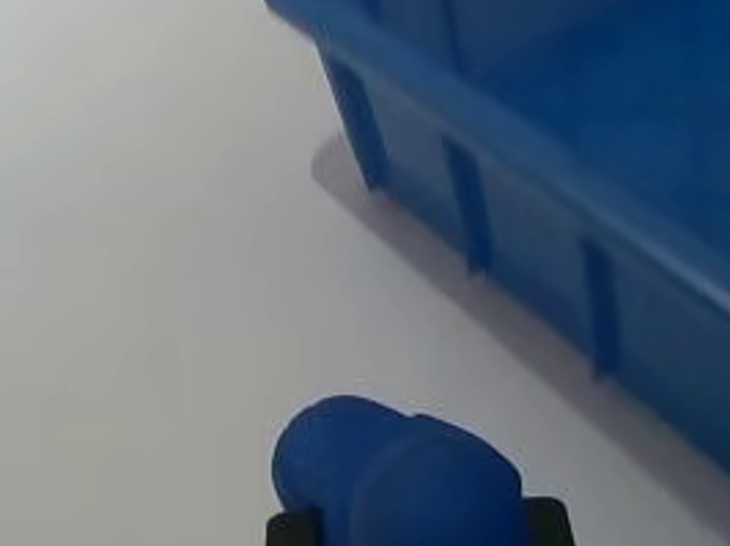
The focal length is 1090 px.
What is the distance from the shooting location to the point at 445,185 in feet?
0.865

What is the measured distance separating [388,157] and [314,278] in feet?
0.125

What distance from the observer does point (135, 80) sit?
37.4 centimetres

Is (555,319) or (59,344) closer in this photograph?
(555,319)

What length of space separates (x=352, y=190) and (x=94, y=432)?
0.098m

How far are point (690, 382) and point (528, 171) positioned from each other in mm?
55

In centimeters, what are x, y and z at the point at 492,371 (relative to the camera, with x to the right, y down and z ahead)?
(3.0, 2.3, 26.1)

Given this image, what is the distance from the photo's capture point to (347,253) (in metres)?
0.298

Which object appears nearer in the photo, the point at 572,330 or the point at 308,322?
the point at 572,330

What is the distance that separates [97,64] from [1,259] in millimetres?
94

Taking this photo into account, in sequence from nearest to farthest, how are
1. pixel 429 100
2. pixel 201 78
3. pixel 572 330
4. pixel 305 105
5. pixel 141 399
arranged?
pixel 429 100
pixel 572 330
pixel 141 399
pixel 305 105
pixel 201 78

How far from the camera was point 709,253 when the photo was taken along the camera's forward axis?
0.178 m

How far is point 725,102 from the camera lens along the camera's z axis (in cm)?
29.8

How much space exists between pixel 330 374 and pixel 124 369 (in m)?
0.057

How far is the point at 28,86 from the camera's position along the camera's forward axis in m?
0.385

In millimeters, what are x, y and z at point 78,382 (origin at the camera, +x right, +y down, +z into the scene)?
(-76, 29, 288)

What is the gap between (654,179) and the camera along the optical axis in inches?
11.18

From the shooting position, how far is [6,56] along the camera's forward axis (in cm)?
40.3

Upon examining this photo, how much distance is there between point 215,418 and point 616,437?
97 millimetres

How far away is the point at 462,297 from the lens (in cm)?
27.8

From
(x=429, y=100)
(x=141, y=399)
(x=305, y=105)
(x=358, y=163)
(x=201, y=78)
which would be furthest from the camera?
(x=201, y=78)

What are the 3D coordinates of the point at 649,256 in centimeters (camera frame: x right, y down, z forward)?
(4.7, -0.3, 18.2)

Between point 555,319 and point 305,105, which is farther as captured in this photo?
point 305,105
